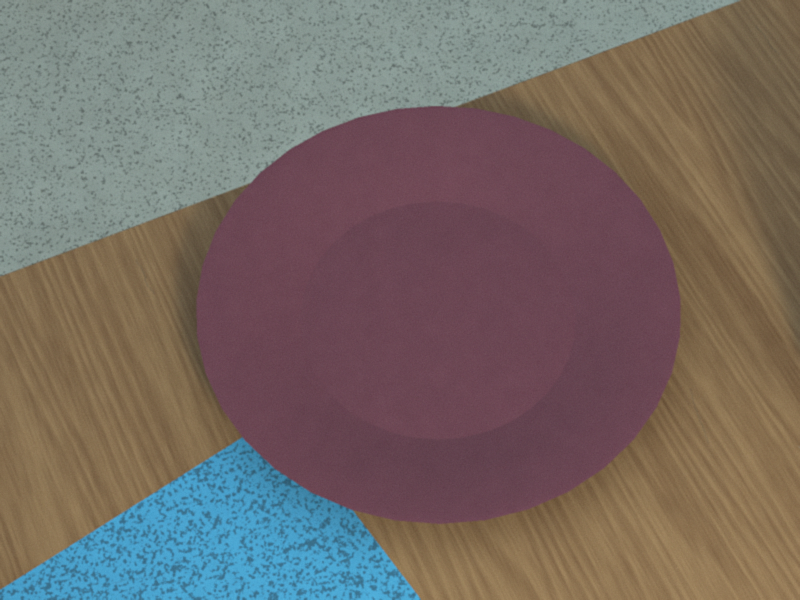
Depth reading at the plate at <438, 314>? Tell me briefly.

About 95.3 cm.

the depth at pixel <647, 27>? Tell me briefly.

Somewhere near 226.6 cm.

How far does the camera sit from pixel <476, 413>? Answer in a sentence.

I'd estimate 92.2 cm.

How far off is pixel <386, 371> from whoever took this picture? Tell me briefly.

About 93.5 cm from the camera.

Taking depth into account, what's the distance between pixel <582, 434> and the plate at <438, 314>? Tell me briefly.

Roughly 10.8 cm in a straight line.

